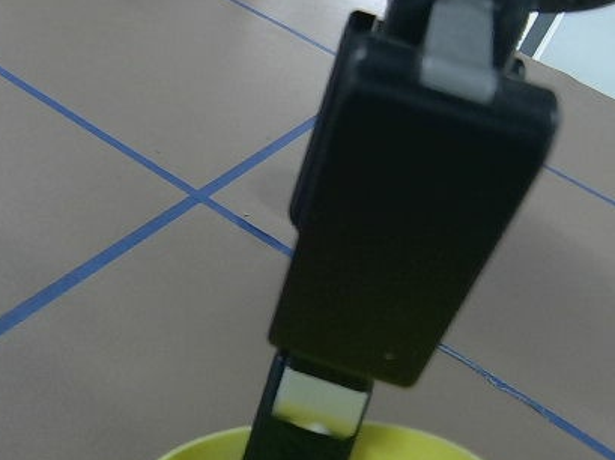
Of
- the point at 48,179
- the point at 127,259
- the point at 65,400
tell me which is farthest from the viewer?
the point at 48,179

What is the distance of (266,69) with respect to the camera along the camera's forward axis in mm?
767

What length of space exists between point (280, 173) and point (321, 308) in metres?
0.49

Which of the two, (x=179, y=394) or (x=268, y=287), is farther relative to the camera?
(x=268, y=287)

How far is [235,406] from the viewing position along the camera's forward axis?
0.39 metres

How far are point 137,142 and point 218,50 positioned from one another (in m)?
0.24

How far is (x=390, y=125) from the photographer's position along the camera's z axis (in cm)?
9.3

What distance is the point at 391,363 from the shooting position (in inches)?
4.76

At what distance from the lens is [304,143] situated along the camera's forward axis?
0.67m

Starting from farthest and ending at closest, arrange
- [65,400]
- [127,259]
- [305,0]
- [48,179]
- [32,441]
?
[305,0]
[48,179]
[127,259]
[65,400]
[32,441]

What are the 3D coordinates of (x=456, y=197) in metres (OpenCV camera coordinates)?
(0.020, -0.004, 0.097)

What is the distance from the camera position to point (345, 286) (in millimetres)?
110

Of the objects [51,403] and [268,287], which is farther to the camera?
[268,287]

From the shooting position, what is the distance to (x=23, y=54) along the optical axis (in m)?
0.61

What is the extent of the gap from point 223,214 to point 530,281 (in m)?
0.27

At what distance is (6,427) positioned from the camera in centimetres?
33.0

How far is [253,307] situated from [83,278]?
0.11m

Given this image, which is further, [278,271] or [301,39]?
[301,39]

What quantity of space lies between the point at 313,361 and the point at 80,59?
1.884 feet

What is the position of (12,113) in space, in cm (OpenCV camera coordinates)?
(-23.0, -9.1, 53.3)

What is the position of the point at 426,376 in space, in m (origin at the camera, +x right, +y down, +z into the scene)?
(0.079, 0.098, 0.469)

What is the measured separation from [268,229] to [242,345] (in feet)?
0.42

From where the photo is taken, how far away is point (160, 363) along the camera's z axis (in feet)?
1.29
